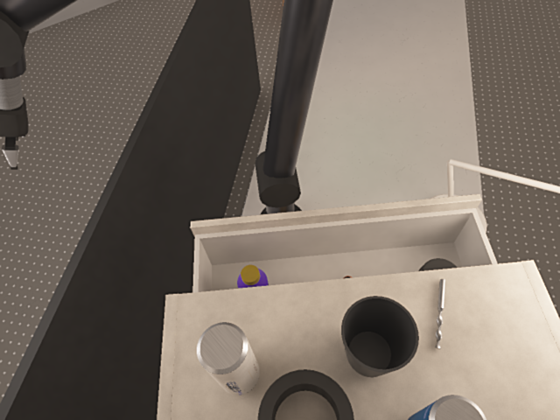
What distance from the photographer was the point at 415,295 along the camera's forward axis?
0.588 m

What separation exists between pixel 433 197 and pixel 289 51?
0.609m

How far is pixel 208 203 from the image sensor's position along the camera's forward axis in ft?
5.106

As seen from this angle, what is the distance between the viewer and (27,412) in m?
0.717

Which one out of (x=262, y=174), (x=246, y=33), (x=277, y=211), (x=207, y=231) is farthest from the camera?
(x=246, y=33)

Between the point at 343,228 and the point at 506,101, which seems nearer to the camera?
the point at 343,228

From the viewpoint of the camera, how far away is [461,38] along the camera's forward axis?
1381 mm

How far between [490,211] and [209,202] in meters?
1.135

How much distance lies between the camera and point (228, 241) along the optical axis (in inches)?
28.56

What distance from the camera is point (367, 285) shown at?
1.967 feet

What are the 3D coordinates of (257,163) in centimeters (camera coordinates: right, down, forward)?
(-4.6, -9.6, 86.6)

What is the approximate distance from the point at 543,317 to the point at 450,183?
39.5 cm

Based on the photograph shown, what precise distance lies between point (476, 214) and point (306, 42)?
39.6 centimetres

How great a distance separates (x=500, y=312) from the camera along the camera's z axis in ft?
1.864

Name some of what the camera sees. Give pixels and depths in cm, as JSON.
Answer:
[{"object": "can", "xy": [228, 358], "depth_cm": 42.5}, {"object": "cup", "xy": [379, 336], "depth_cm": 55.6}]

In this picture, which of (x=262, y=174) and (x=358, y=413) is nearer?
(x=358, y=413)

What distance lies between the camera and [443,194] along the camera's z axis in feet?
3.408

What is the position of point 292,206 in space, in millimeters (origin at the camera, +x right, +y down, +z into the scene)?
(28, -9, 933)
